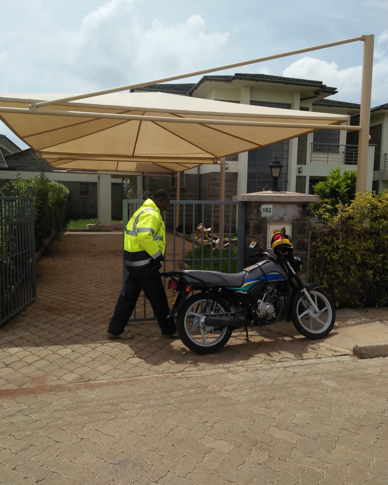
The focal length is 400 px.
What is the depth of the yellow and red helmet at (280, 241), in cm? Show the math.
Edge pixels: (283, 227), (283, 255)
Physical span ≈ 32.8 cm
Span in the image = 255 - 227 = 28 px
Distance = focal length × physical span / span in the image = 400 × 32.8 / 28 = 468.6 cm
